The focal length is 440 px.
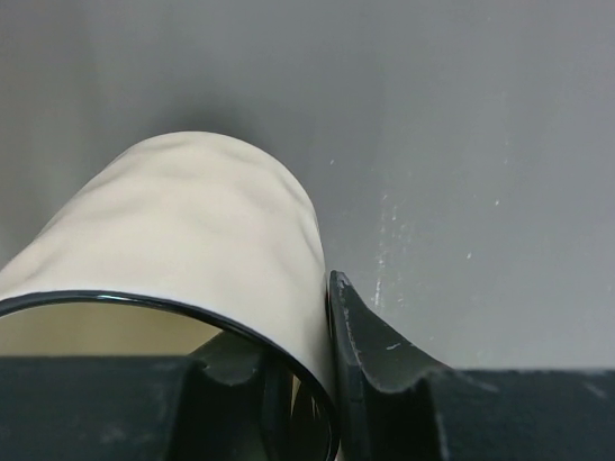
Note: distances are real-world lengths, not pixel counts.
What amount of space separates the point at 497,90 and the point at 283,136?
0.300 feet

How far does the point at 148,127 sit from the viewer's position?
16.7 centimetres

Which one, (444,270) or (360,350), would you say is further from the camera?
(444,270)

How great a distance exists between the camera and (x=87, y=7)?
0.15 metres

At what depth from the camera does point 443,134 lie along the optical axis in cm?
18.4

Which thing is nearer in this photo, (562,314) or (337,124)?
(337,124)

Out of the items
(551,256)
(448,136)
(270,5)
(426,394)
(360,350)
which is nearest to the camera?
(426,394)

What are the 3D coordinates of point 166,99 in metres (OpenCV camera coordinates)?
(-0.053, -0.050, 0.165)

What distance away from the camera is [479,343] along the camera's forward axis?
0.22m

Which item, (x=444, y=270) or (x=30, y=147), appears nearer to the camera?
(x=30, y=147)

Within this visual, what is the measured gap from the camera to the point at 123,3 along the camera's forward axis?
0.15m

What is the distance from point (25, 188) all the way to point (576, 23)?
230mm

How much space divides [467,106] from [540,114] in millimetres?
34

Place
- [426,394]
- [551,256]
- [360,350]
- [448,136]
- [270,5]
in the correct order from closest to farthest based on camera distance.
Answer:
[426,394]
[360,350]
[270,5]
[448,136]
[551,256]

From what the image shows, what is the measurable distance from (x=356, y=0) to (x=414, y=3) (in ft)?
0.07

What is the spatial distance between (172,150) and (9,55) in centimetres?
8.5

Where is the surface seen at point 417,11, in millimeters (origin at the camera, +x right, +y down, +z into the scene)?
(43, -85, 168)

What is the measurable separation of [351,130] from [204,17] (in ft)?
0.23

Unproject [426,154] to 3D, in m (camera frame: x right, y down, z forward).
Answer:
(0.051, -0.032, 0.186)

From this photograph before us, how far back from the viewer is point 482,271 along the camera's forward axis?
0.21 metres

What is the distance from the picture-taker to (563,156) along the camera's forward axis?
19.5cm

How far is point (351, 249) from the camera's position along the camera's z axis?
0.19 meters

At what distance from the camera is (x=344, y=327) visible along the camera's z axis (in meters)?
0.10
